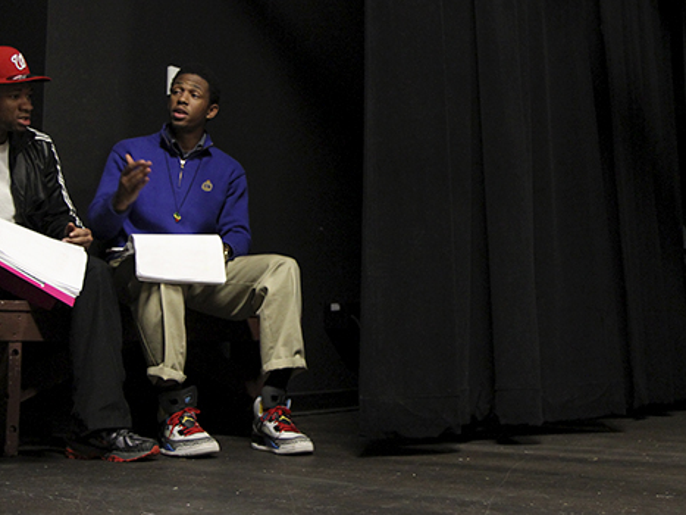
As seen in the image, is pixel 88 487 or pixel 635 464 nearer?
pixel 88 487

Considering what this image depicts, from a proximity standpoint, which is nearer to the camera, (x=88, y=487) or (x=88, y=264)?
(x=88, y=487)

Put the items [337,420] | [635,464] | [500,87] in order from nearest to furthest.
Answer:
[635,464], [500,87], [337,420]

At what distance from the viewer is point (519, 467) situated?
1584 mm

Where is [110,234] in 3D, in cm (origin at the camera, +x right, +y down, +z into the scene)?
(-63, -6, 195)

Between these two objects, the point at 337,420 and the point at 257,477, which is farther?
the point at 337,420

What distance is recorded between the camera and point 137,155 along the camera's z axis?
81.9 inches

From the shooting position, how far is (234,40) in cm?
269

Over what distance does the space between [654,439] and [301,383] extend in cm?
128

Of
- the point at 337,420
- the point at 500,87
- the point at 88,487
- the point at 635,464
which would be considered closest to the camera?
the point at 88,487

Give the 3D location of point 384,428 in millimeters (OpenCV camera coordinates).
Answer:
(95, 399, 1714)

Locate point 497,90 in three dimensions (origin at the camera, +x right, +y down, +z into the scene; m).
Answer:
(0.42, -0.46, 2.04)

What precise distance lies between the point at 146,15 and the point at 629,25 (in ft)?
6.05

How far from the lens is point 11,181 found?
74.0 inches

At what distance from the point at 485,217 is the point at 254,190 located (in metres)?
1.00

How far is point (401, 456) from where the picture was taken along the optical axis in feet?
5.68

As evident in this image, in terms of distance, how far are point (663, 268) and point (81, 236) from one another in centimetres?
234

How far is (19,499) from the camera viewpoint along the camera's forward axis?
1176 millimetres

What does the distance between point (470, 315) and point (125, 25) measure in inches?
55.0

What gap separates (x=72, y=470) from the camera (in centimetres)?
150

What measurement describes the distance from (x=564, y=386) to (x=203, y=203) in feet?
3.87

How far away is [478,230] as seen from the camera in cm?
203

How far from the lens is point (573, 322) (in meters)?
2.28
